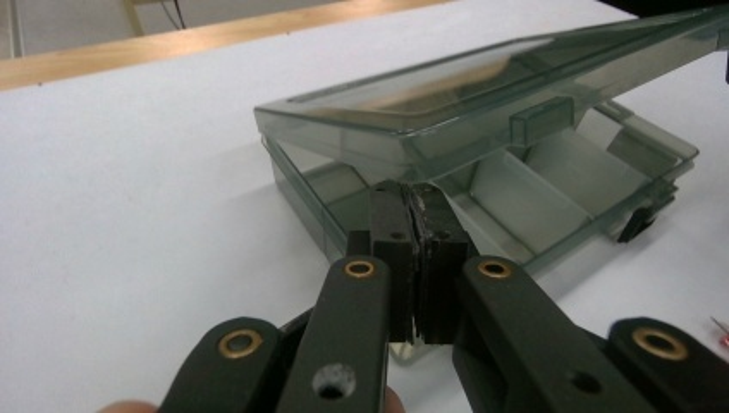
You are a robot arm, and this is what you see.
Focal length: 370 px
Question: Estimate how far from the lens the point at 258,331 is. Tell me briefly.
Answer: I'd estimate 0.062 m.

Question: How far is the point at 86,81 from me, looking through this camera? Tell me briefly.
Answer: Close to 0.280 m.

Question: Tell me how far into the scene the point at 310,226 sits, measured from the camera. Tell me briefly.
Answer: The camera is 0.187 m from the point at 310,226.

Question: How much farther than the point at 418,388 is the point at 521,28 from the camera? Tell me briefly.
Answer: Depth difference is 0.258 m.

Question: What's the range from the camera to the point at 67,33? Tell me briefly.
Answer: Somewhere near 1.789 m.

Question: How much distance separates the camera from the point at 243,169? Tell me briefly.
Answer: I'd estimate 0.227 m.

